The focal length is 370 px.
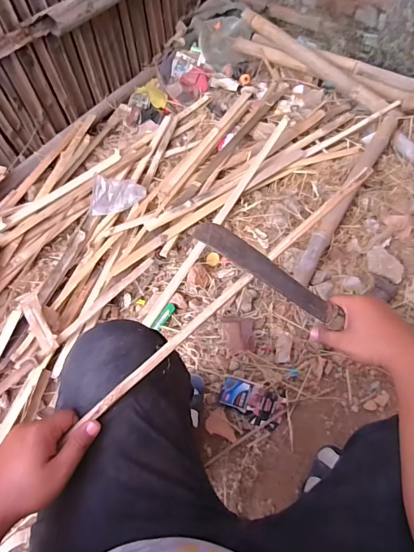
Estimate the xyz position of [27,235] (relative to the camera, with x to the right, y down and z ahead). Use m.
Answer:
(-0.486, -0.109, 1.008)

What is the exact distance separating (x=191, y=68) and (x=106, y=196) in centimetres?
67.1

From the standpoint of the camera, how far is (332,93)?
128.1cm

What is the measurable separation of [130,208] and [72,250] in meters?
0.203

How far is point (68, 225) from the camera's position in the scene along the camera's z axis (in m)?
1.055

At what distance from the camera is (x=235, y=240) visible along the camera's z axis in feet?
1.572

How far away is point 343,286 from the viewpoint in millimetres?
949

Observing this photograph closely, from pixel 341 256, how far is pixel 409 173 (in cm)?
34.7

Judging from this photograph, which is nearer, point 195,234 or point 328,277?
point 195,234

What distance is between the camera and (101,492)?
0.413 metres

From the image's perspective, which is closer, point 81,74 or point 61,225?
point 61,225

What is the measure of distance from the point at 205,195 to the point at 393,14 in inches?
34.10

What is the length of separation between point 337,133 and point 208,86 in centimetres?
49.0

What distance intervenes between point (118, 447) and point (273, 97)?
1.221 m

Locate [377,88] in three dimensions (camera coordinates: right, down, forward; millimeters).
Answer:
(556, -612, 1223)

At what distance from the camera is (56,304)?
0.944m

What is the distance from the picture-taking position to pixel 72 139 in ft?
3.775

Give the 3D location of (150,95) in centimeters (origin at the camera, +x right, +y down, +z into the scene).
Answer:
(-19.9, -63.4, 131.0)

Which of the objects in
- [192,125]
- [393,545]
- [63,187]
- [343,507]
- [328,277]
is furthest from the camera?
[192,125]

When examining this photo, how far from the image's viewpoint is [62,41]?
107.5cm

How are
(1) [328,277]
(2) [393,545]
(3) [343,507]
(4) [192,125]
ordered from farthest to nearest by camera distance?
(4) [192,125] > (1) [328,277] > (3) [343,507] > (2) [393,545]

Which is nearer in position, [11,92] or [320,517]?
[320,517]

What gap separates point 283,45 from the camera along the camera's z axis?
1.284 metres
